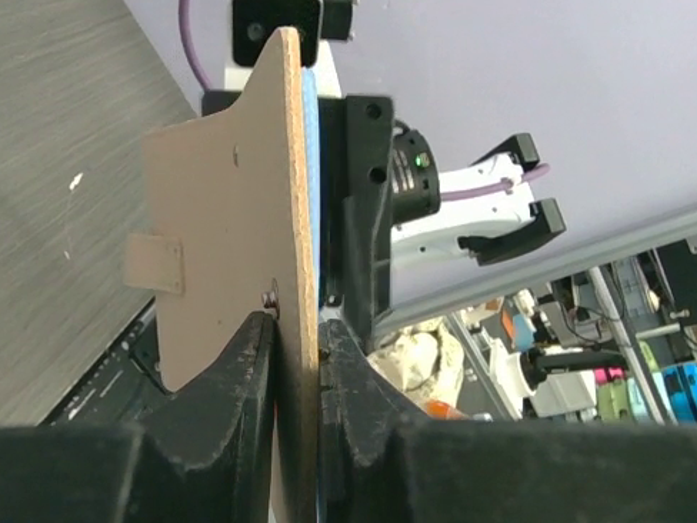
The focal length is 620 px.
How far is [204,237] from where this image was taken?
17.6cm

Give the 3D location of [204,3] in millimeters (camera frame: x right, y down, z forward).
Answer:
(-196, -352, 818)

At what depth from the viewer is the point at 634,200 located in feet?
2.742

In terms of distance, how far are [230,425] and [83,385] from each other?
550mm

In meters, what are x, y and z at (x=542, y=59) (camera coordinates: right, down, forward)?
(0.237, -0.250, 0.773)

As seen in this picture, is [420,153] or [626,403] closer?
[420,153]

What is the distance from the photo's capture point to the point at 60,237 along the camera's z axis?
1.958 feet

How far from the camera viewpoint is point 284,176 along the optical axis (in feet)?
0.403

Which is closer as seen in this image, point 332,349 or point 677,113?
point 332,349

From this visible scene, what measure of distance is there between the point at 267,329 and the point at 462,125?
0.751m

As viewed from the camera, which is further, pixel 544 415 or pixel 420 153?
pixel 544 415

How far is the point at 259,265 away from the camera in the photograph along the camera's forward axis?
140 mm

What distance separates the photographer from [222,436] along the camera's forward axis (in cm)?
7.3

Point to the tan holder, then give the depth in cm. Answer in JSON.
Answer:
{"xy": [226, 215], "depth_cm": 16.0}

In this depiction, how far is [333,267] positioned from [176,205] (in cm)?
7.5

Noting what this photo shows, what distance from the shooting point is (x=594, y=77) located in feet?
2.533

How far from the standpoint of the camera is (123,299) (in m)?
0.644

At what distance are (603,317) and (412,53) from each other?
566mm
